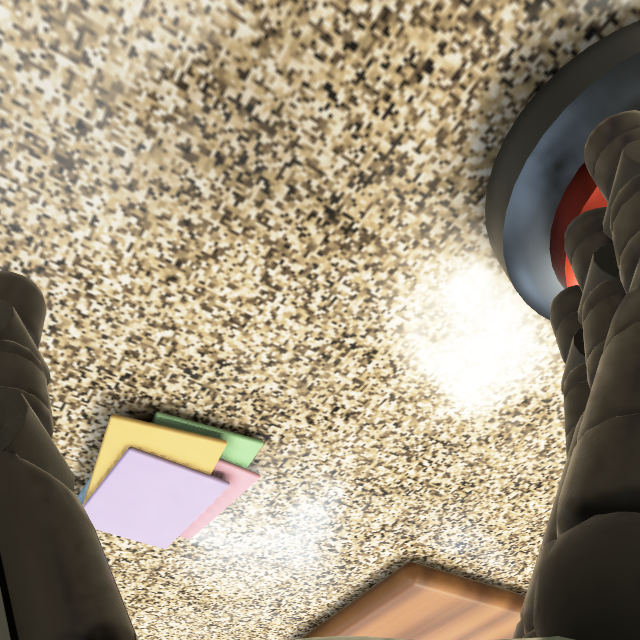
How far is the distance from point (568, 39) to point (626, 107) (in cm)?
3.3

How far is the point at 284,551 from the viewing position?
37.0 cm

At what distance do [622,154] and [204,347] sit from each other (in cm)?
19.4

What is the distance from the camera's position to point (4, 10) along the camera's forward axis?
16.2cm

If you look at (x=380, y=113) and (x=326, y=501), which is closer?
(x=380, y=113)

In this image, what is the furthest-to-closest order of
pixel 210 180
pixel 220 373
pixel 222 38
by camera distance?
pixel 220 373 → pixel 210 180 → pixel 222 38

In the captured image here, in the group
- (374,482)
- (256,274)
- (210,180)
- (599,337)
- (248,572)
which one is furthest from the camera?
(248,572)

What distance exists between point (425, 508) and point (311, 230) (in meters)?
0.220

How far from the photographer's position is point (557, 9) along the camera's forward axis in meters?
0.171

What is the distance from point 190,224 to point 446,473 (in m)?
0.217

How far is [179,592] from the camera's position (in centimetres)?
39.8

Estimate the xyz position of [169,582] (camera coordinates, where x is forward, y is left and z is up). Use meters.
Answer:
(0.388, 0.110, -0.192)

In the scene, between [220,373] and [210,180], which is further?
[220,373]

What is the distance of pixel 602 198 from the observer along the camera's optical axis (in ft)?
0.546

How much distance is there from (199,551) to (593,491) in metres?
0.363

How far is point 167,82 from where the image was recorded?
0.178 m

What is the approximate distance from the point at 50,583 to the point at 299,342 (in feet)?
0.621

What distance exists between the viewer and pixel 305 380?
0.879 ft

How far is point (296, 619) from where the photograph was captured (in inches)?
17.27

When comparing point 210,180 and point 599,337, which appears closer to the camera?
point 599,337

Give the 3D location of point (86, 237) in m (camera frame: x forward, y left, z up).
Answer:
(0.211, 0.093, 0.033)

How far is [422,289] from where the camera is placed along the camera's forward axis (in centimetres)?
23.7

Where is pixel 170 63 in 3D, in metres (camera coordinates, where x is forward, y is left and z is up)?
(0.174, 0.049, 0.084)
